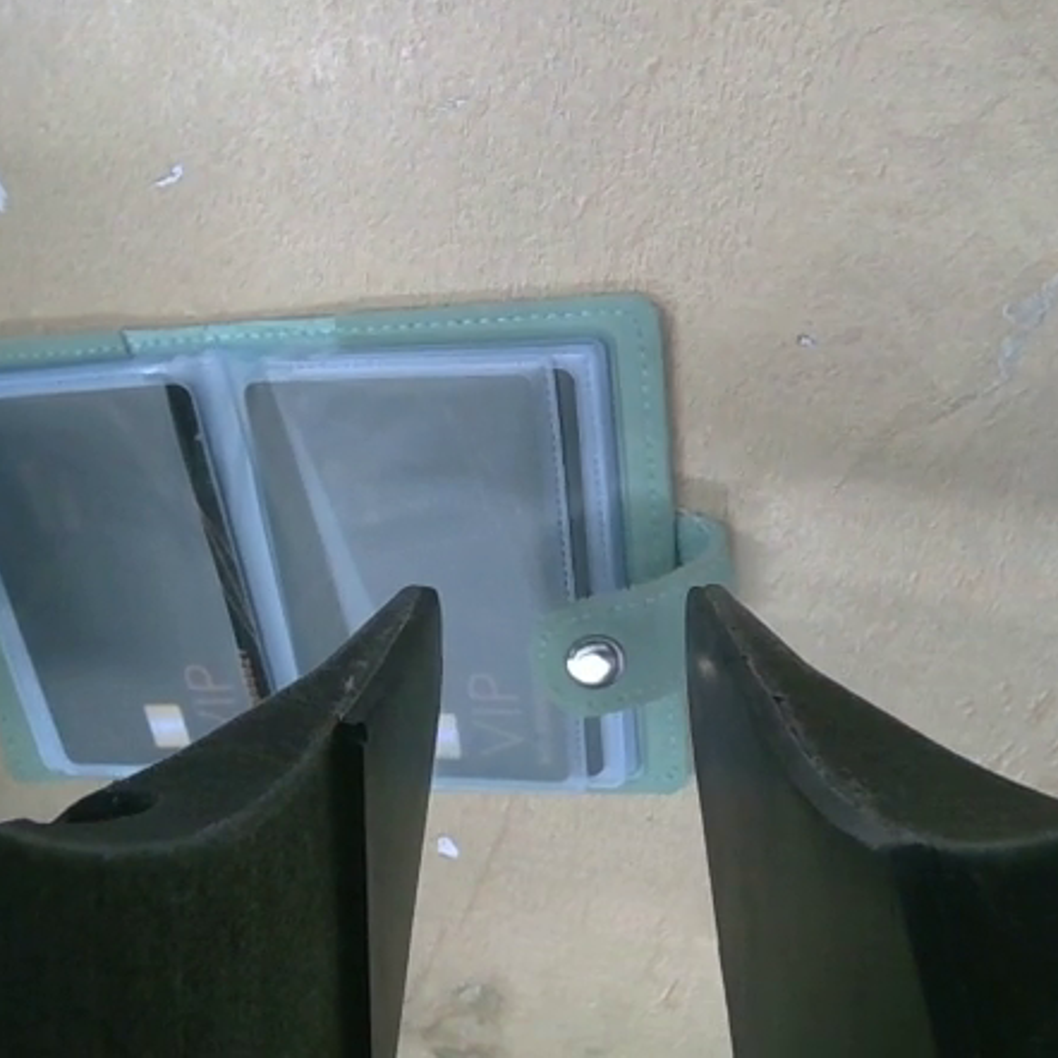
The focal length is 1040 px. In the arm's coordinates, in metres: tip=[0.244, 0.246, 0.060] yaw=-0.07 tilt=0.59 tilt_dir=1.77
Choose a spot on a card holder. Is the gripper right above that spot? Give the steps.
Card holder: pixel (197, 484)
Going straight down, the gripper lands at: (610, 498)
Offset right in the picture ~ -0.084 m
Offset up in the picture ~ -0.002 m
Picture right, in the arm's axes = (cos(yaw), sin(yaw)) = (cos(-0.07), sin(-0.07)) = (0.998, -0.070)
Picture up, in the arm's axes = (-sin(yaw), cos(yaw)) = (0.070, 0.998)
Move = offset right * picture right + offset up * picture up = -0.084 * (0.998, -0.070) + (-0.002) * (0.070, 0.998) = (-0.084, 0.004) m
Target = tip + move = (0.244, 0.246) + (-0.084, 0.004) = (0.160, 0.250) m
Length of the move = sqrt((-0.084)**2 + 0.004**2) = 0.084 m
Lined up (within 0.02 m)? 0.084 >= 0.02, so no
